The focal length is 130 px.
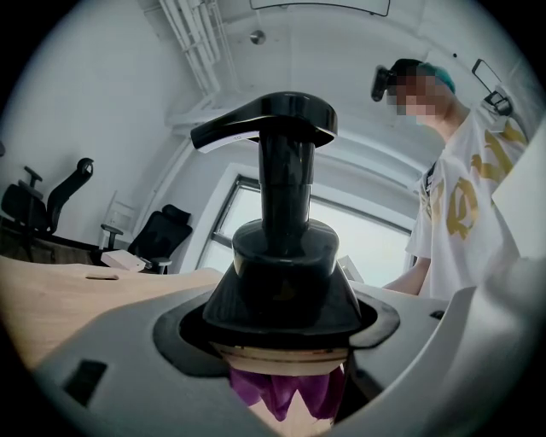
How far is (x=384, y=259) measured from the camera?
1.249 m

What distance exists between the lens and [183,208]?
133.8 cm

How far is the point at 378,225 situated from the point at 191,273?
1.879 m

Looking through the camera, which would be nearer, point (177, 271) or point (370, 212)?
point (177, 271)

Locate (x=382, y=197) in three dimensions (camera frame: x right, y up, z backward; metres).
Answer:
(1.089, 0.227, -1.117)

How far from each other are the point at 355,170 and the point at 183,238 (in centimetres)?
186.7

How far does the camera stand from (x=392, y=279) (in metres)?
1.170

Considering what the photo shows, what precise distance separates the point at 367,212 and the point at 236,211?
1.639m

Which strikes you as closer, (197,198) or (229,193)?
(197,198)

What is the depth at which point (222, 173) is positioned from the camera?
140.6cm

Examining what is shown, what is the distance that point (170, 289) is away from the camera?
1.176ft

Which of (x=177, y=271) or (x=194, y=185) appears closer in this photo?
(x=177, y=271)

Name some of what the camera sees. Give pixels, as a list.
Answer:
- cloth [286,394]

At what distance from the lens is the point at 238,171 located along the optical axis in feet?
5.264

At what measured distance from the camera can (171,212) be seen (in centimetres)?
118.5

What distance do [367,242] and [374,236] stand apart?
0.435ft

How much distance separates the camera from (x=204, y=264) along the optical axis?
144.2cm

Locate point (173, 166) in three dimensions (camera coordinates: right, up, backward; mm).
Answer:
(-1326, 679, -1307)
